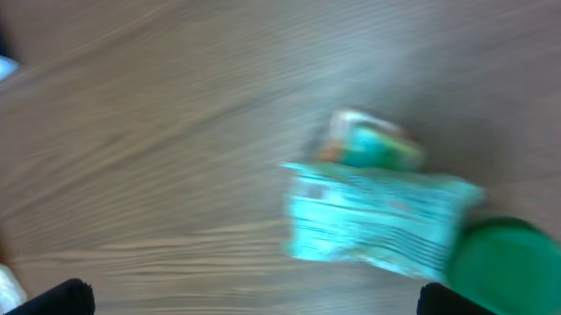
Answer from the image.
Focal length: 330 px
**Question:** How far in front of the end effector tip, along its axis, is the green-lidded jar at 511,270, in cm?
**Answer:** 8.0 centimeters forward.

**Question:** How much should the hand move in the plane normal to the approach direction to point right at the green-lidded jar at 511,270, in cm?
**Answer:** Shift 14.5 centimeters to the right and 5.7 centimeters down.

